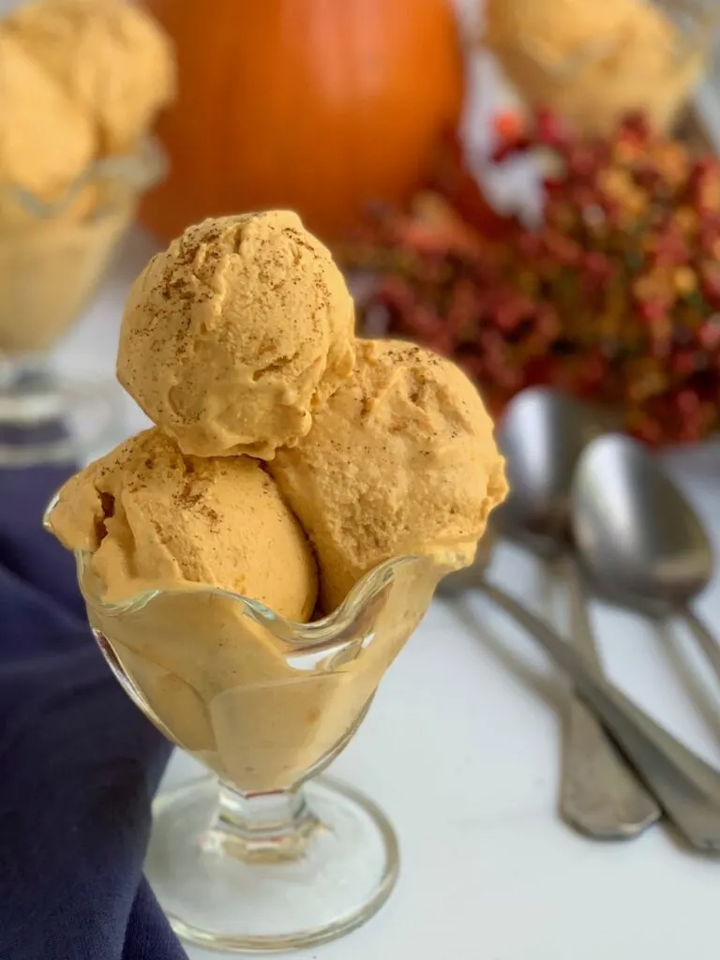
i need the depth for the spoon handle @ (594, 751)
(in m) Answer in a sentence.
From the lens, the spoon handle @ (594, 751) is about 0.504 meters away.

i need the depth for the scoop of pumpkin ice cream @ (187, 526)
(in m) Answer in a sentence.
From the lens, the scoop of pumpkin ice cream @ (187, 526) is about 0.414 meters away.

i need the depth for pixel (289, 755)
(in m) Answer in a sentence.
From the lens, pixel (289, 755) is about 0.444 meters away.

i need the depth for pixel (688, 345)
(in m) Answer in a sentence.
From the lens, pixel (688, 345) is about 0.661 meters away.

i need the depth for the spoon bowl @ (544, 457)
(in m) Answer in a sentence.
From the lens, the spoon bowl @ (544, 457) is about 0.646 meters away.

i need the depth for the metal spoon @ (546, 515)
(in m) Answer in a sentence.
From the lens, the metal spoon @ (546, 515) is about 0.631 meters away.

Determine whether the glass dessert dish @ (264, 753) is positioned farther from the camera than pixel (368, 127).
No

From where this photo was taken, how far away is pixel (433, 52)? (in m) Answer in a sentence.
In camera coordinates, pixel (433, 52) has a depth of 0.842 meters.

